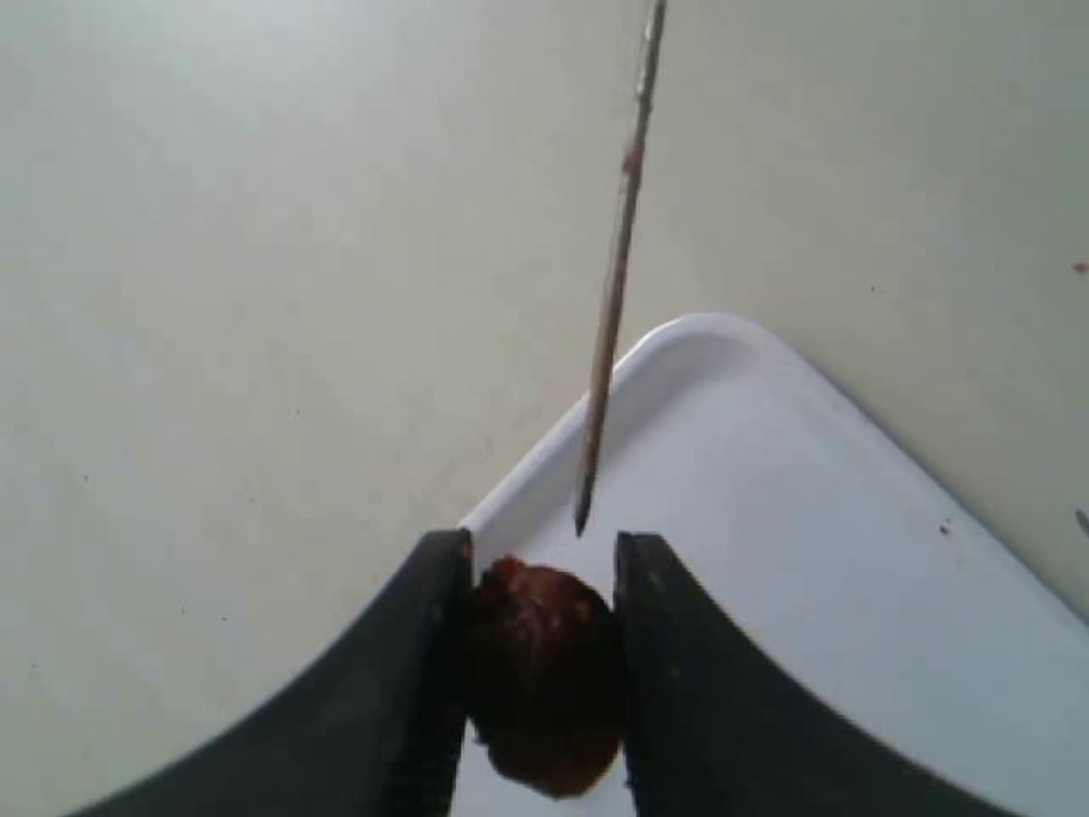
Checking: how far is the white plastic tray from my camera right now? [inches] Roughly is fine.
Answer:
about 9 inches
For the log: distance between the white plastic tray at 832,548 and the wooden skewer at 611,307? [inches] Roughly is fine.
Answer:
about 4 inches
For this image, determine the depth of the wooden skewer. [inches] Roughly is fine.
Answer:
about 11 inches
